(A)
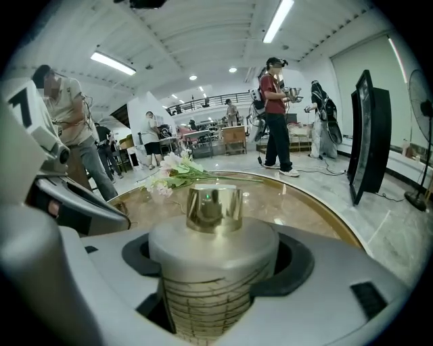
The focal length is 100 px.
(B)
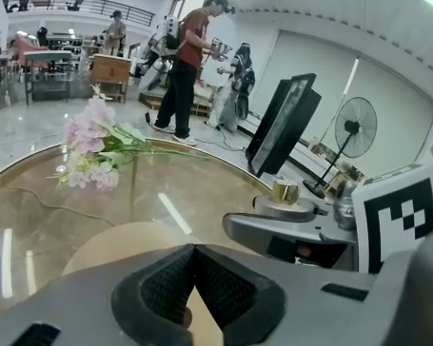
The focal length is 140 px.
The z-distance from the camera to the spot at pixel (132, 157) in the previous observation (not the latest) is 2.70 meters.
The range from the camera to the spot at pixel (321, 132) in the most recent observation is 2.51 meters.
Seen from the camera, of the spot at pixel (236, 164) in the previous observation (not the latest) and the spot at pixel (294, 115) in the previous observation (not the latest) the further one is the spot at pixel (294, 115) in the previous observation (not the latest).
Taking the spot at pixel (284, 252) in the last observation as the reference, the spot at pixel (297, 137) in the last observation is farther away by 1.36 meters.
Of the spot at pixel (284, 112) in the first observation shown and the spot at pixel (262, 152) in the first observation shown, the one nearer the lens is the spot at pixel (284, 112) in the first observation shown.
